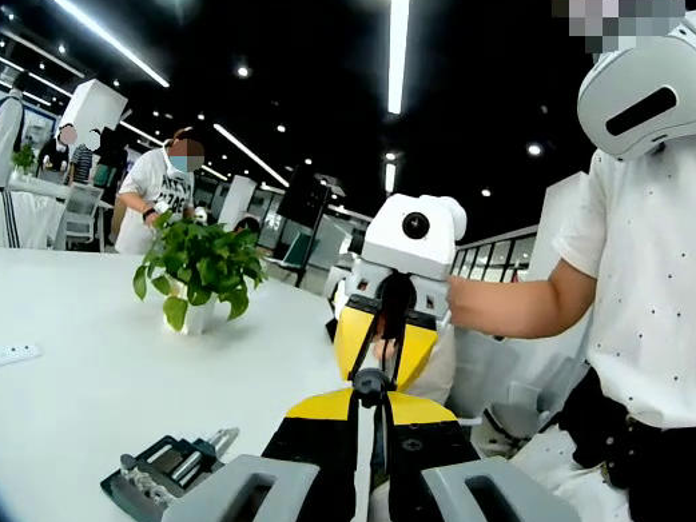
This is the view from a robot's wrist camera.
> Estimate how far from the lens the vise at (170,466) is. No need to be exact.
approximately 0.2 meters
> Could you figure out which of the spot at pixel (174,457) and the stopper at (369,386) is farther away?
the spot at pixel (174,457)
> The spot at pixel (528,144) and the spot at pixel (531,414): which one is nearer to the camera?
the spot at pixel (531,414)
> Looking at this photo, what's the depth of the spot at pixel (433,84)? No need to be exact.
approximately 2.2 meters
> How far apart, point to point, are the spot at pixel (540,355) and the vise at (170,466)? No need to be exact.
approximately 2.3 meters
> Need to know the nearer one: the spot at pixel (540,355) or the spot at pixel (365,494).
the spot at pixel (365,494)
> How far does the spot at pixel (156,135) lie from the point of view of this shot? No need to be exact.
approximately 4.9 meters
